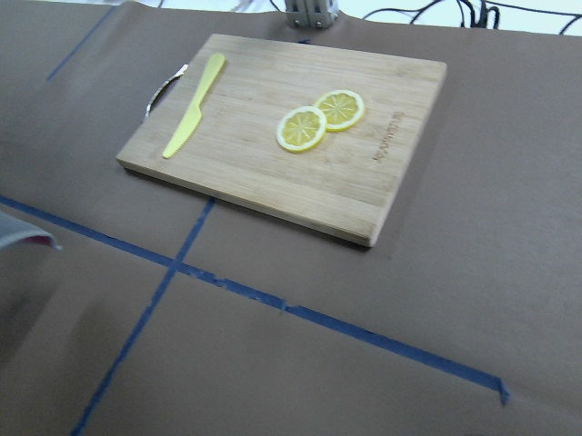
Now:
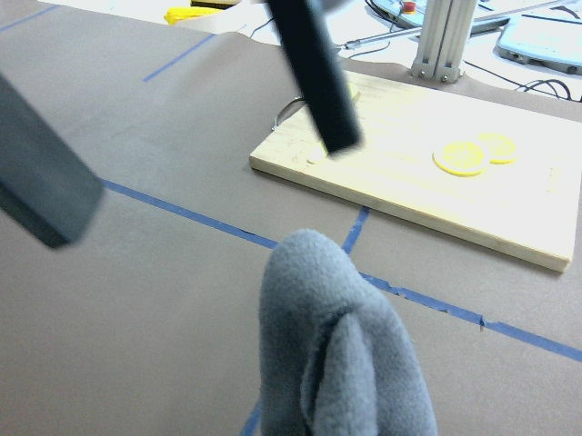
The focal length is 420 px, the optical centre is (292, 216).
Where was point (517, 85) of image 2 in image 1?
[407, 12]
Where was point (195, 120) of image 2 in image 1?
[84, 119]
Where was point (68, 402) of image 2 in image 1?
out of view
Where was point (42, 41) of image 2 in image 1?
out of view
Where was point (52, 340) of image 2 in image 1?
out of view
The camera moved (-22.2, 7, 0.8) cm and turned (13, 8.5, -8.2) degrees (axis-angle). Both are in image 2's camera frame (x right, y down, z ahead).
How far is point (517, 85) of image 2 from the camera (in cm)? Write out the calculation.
Match in image 1: (407, 12)
Lens distortion: small
With the camera's turn undone = (407, 12) rotated by (-13, -8.5, 8.2) degrees = (355, 136)
Parallax in x = 355 - 517 = -162 px
Pixels from centre = 355 - 292 = 63 px
Depth = (focal length * move right - pixels from centre * move ahead) / parallax = (420 * (-22.2) - 63 * 0.8) / (-162) = (-9324 - 50.4) / (-162) = -9374.4 / (-162) = 57.9 cm
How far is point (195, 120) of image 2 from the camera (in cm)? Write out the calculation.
Match in image 1: (84, 119)
Lens distortion: small
With the camera's turn undone = (84, 119) rotated by (-13, -8.5, 8.2) degrees = (20, 177)
Parallax in x = 20 - 195 = -175 px
Pixels from centre = 20 - 292 = -272 px
Depth = (focal length * move right - pixels from centre * move ahead) / parallax = (420 * (-22.2) - (-272) * 0.8) / (-175) = (-9324 - (-217.6)) / (-175) = -9106.4 / (-175) = 52.0 cm
